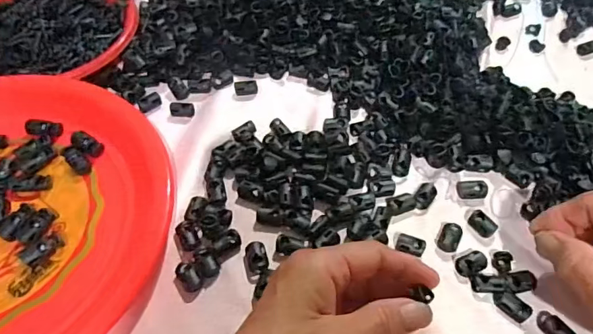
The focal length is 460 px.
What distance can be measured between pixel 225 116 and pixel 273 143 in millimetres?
52

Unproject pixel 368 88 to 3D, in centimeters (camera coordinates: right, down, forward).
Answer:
(6.5, -7.0, 41.2)

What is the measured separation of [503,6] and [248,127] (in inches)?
12.27

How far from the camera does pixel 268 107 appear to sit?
400 mm

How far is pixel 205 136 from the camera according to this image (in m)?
0.382

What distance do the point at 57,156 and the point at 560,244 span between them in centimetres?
35.8

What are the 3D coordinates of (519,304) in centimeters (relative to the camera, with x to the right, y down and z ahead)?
(14.7, 9.0, 30.2)

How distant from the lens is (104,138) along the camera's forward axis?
36.8cm

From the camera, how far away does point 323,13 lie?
1.425ft

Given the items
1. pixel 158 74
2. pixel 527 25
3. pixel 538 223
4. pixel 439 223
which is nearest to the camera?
pixel 538 223

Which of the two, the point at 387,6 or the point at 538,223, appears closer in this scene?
the point at 538,223

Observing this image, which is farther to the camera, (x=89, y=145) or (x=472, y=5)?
(x=472, y=5)

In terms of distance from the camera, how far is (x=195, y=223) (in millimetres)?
332

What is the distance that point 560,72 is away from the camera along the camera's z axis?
43.8cm

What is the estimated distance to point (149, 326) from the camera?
0.293 metres

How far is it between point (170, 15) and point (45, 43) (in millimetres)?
111

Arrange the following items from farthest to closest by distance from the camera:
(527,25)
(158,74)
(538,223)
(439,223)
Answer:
(527,25) → (158,74) → (439,223) → (538,223)

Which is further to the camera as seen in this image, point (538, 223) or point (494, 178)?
point (494, 178)

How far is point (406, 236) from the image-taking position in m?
0.327

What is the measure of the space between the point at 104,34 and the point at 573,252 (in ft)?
1.347

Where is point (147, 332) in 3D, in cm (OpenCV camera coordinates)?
(-9.5, 10.5, 29.1)

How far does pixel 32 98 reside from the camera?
14.80 inches

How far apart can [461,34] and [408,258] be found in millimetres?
258
